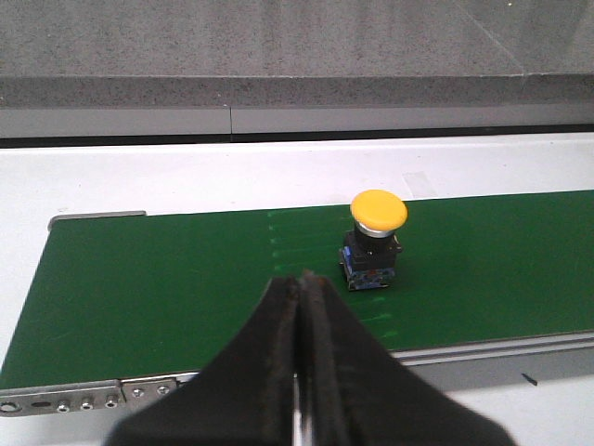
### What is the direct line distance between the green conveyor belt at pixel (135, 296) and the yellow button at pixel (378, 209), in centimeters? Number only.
18.6

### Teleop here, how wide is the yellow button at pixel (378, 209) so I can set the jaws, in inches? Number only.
1.5

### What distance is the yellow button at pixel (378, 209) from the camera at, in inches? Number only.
12.2

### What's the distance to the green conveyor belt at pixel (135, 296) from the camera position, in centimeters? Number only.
33.3

